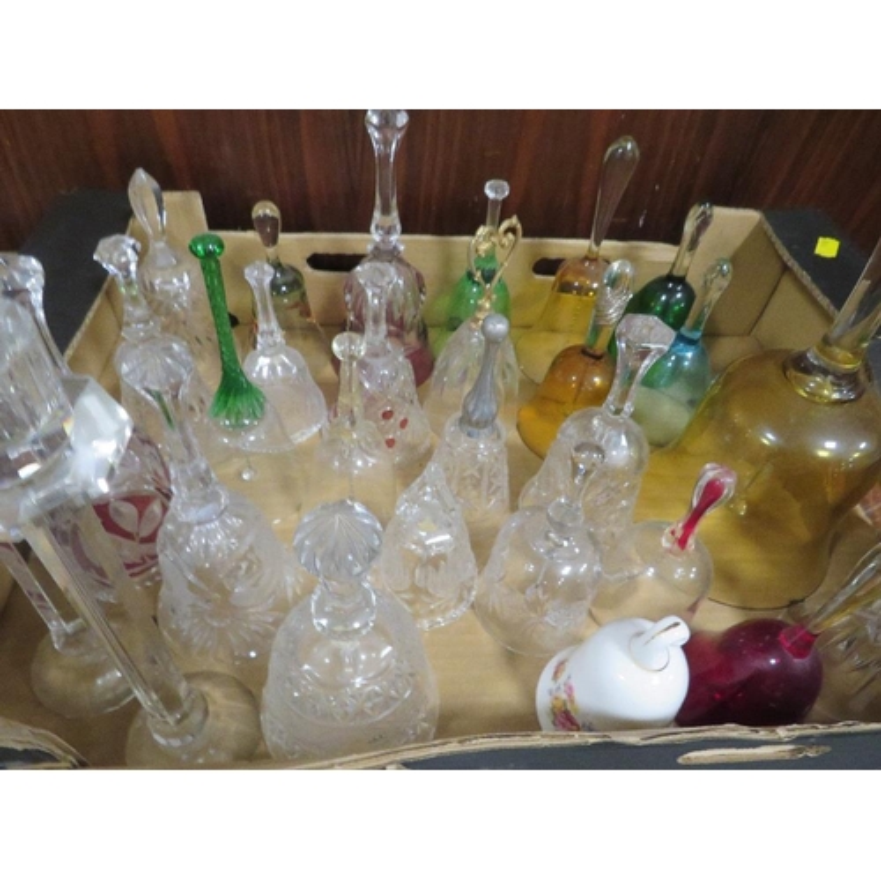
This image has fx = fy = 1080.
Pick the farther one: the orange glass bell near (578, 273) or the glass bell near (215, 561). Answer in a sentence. Given the orange glass bell near (578, 273) and the glass bell near (215, 561), the farther one from the lens is the orange glass bell.
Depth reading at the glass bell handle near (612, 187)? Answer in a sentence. Looking through the camera, the glass bell handle near (612, 187) is about 597 millimeters away.
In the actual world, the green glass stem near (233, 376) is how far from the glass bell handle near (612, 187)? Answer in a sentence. The Euclidean distance from the green glass stem near (233, 376) to the glass bell handle near (612, 187) measures 231 millimeters.
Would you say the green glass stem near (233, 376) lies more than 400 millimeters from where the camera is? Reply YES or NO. YES
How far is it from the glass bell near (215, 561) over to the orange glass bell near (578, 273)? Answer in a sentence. The orange glass bell near (578, 273) lies at a distance from the glass bell near (215, 561) of about 280 millimeters.
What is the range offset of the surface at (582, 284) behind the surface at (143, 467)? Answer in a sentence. The extra depth of the surface at (582, 284) over the surface at (143, 467) is 103 millimeters.
